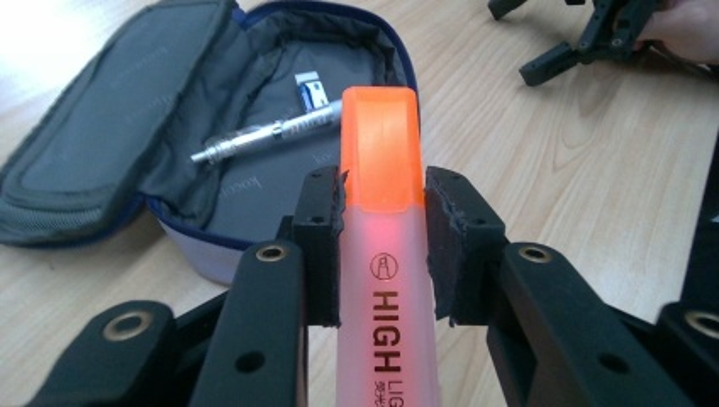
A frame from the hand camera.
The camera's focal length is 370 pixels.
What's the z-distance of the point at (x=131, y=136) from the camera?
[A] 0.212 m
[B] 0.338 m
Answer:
[A] 0.212 m
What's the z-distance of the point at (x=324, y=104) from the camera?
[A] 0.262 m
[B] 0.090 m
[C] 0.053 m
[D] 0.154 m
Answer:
[A] 0.262 m
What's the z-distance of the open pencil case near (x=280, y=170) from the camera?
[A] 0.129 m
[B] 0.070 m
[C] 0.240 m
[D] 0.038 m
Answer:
[C] 0.240 m
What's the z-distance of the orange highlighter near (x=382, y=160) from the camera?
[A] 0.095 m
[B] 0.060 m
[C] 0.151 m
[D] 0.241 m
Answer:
[A] 0.095 m
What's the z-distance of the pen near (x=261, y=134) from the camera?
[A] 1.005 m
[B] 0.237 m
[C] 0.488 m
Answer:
[B] 0.237 m
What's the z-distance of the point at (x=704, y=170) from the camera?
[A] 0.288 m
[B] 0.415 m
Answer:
[A] 0.288 m
